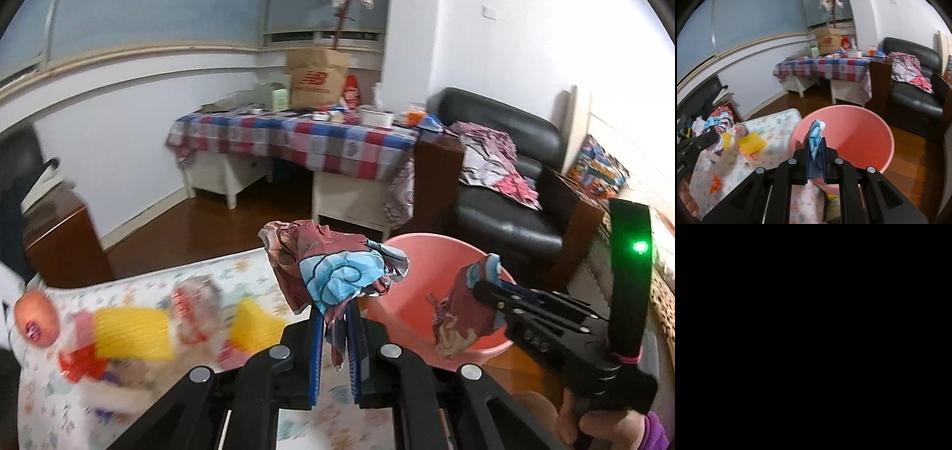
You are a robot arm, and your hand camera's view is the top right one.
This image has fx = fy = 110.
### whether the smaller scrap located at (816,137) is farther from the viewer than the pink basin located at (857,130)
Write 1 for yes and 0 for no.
0

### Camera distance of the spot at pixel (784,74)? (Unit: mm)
1418

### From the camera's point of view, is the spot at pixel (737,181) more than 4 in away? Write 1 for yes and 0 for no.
1

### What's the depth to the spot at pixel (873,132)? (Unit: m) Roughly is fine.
0.25

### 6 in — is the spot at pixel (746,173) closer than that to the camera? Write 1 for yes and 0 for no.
0

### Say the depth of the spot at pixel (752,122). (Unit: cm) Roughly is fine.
35

